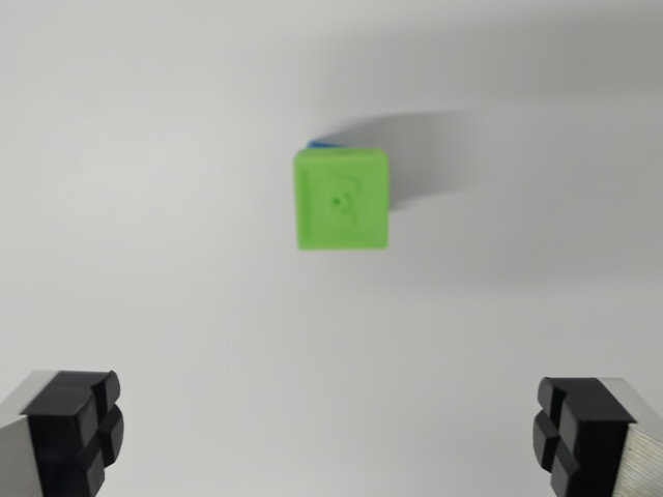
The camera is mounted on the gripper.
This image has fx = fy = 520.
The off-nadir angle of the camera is 16 degrees.
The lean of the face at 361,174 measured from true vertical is 89 degrees.
